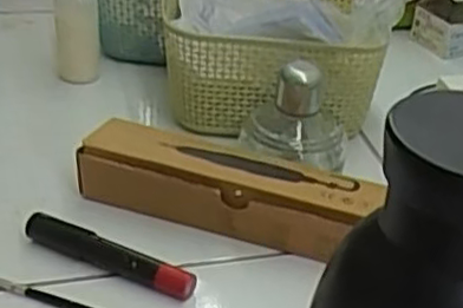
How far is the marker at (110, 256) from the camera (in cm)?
44.0
